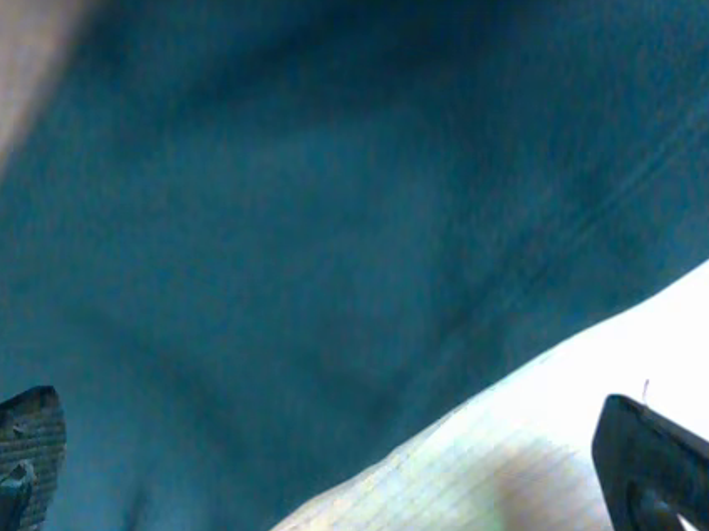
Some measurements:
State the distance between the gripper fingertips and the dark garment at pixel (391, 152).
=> about 65mm
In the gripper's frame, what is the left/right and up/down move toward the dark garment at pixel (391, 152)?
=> 14mm right and 36mm up
